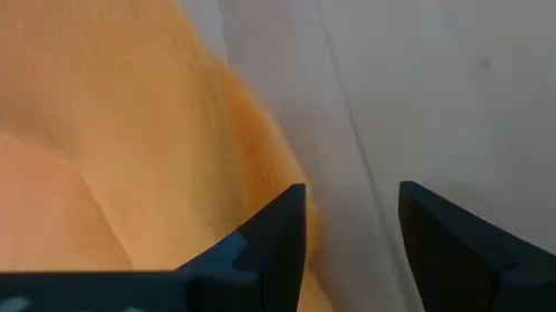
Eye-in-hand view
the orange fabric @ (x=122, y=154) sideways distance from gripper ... 91 millimeters to the left
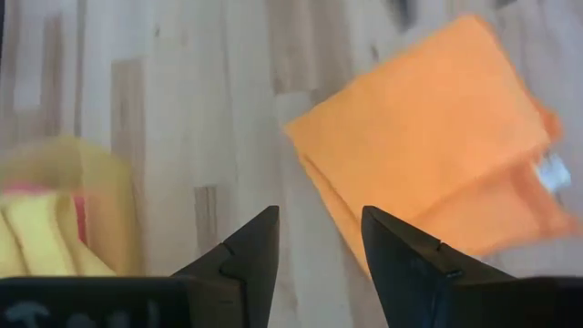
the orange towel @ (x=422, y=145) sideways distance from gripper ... 103 millimeters to the right
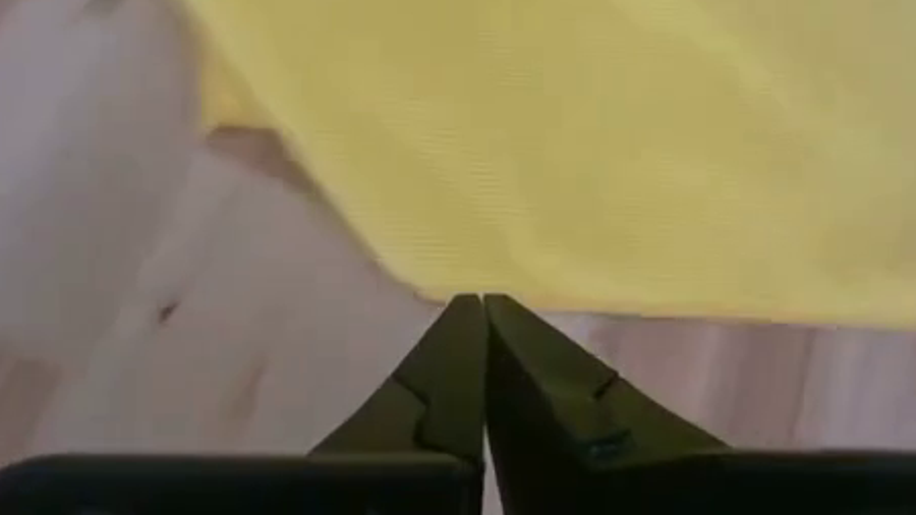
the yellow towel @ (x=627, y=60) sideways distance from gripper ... 63 millimeters to the right
